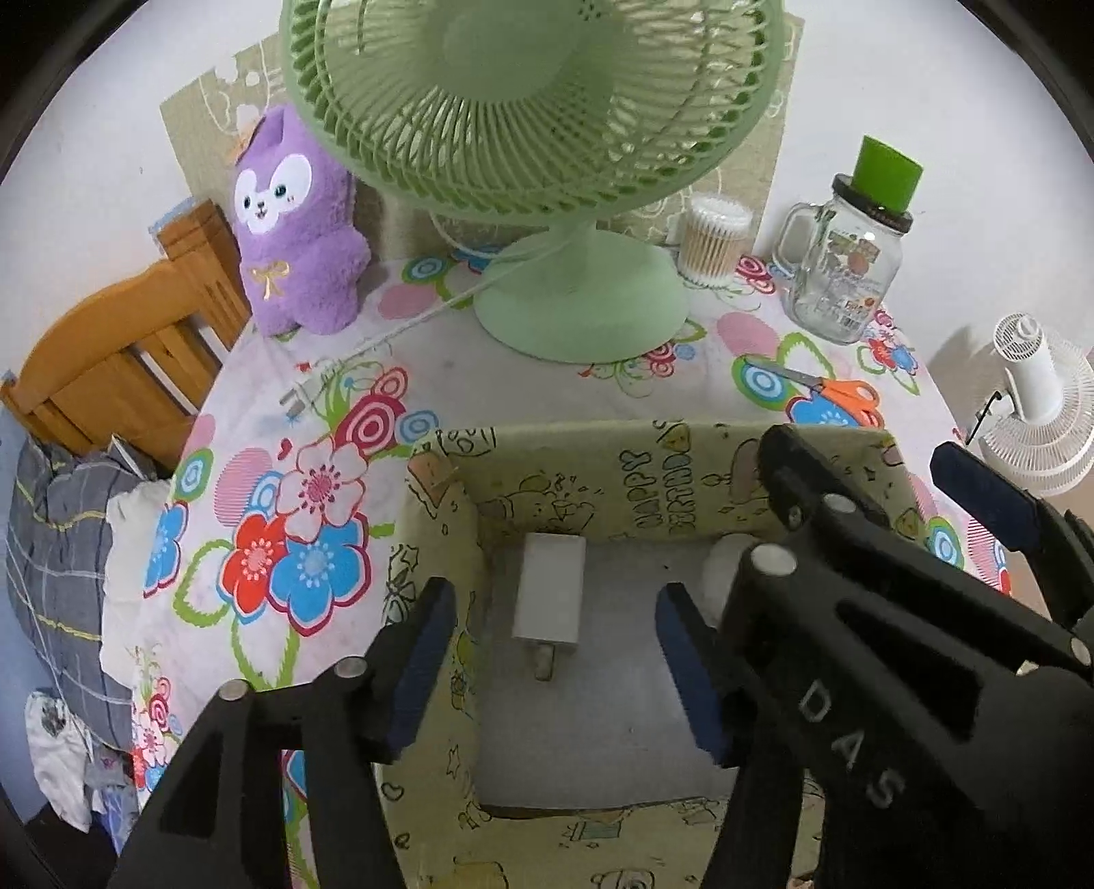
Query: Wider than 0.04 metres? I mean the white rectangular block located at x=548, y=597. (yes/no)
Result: No.
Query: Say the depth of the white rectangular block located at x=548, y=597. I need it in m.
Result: 0.161
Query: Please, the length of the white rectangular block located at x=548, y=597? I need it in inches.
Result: 1.7
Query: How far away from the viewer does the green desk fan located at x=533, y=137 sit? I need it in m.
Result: 0.122
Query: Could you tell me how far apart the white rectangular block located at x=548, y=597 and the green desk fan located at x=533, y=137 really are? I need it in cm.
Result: 18.3
